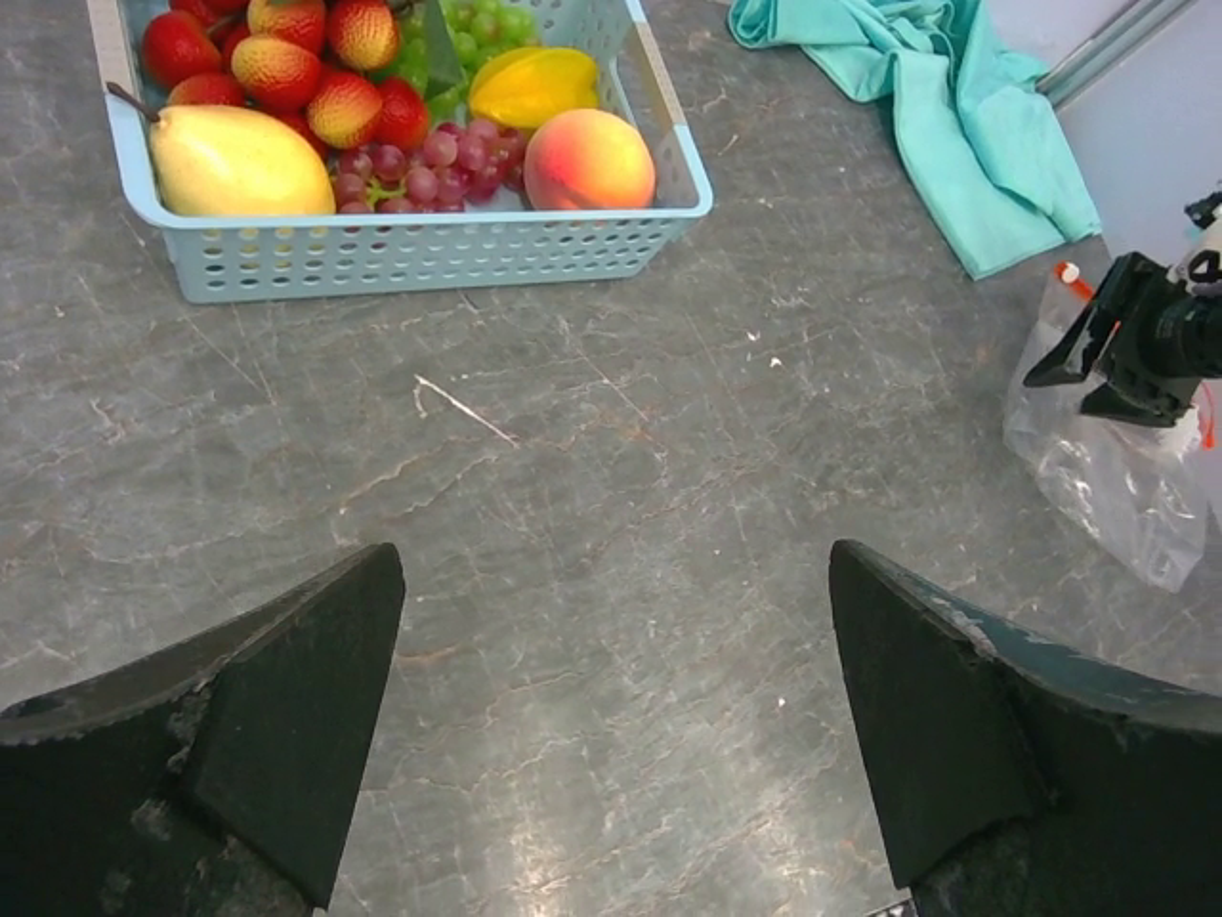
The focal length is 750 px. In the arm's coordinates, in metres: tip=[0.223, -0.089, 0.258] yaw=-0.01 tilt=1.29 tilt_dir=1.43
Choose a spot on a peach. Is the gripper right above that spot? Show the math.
Peach: at (587, 157)
Spot straight below the gripper: (400, 672)
Gap right in the picture ≈ 0.061 m
Gap up in the picture ≈ 0.276 m
Picture right, in the arm's axes = (cos(yaw), sin(yaw)) = (cos(-0.01), sin(-0.01)) = (1.000, -0.010)
Picture up, in the arm's axes = (-sin(yaw), cos(yaw)) = (0.010, 1.000)
Move = gap right × picture right + gap up × picture up = 0.061 × (1.000, -0.010) + 0.276 × (0.010, 1.000) = (0.064, 0.275) m
Target = tip + move = (0.223, -0.089) + (0.064, 0.275) = (0.287, 0.186) m
Distance to move = √(0.064² + 0.275²) = 0.282 m
Lined up (within 0.02 m)? 0.282 ≥ 0.02, so no
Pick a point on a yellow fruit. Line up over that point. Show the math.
Yellow fruit: at (226, 161)
Spot straight below the gripper: (400, 672)
Gap right in the picture ≈ -0.111 m
Gap up in the picture ≈ 0.207 m
Picture right, in the arm's axes = (cos(yaw), sin(yaw)) = (cos(-0.01), sin(-0.01)) = (1.000, -0.010)
Picture up, in the arm's axes = (-sin(yaw), cos(yaw)) = (0.010, 1.000)
Move = gap right × picture right + gap up × picture up = -0.111 × (1.000, -0.010) + 0.207 × (0.010, 1.000) = (-0.109, 0.208) m
Target = tip + move = (0.223, -0.089) + (-0.109, 0.208) = (0.114, 0.119) m
Distance to move = √((-0.109)² + 0.208²) = 0.235 m
Lined up before moving (within 0.02 m)? 0.235 ≥ 0.02, so no
